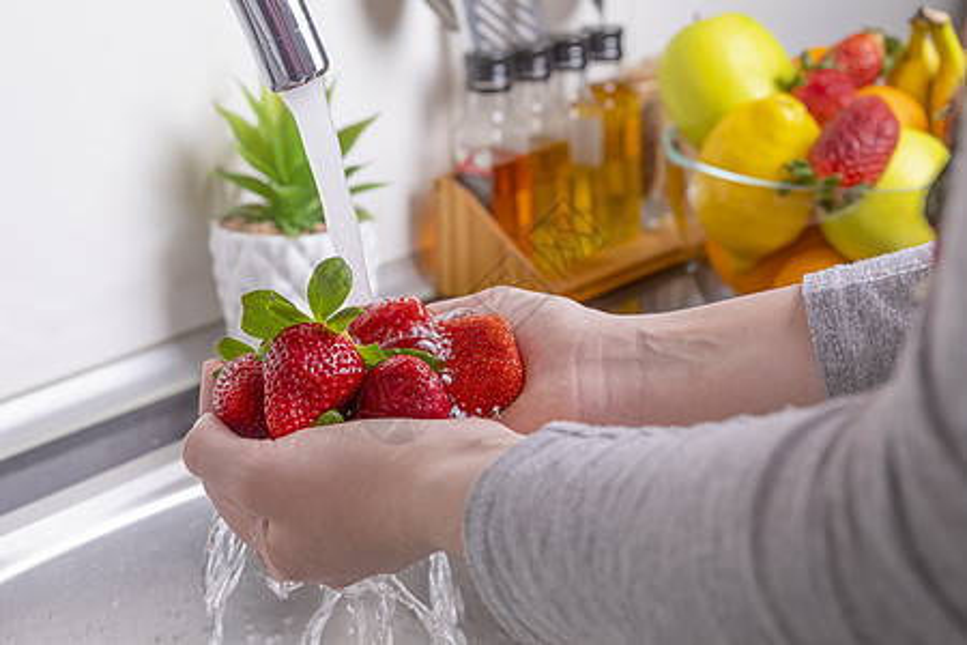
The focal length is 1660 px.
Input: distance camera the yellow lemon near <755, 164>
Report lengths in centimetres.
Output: Roughly 107.4 cm
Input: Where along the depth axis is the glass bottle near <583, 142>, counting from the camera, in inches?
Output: Roughly 48.1 in
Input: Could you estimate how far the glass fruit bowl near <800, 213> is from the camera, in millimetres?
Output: Roughly 1071 mm
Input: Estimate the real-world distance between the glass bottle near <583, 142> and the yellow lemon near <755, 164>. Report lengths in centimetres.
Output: Roughly 18.2 cm
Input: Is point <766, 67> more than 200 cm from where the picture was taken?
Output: No
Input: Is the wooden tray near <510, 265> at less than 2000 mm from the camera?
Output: Yes
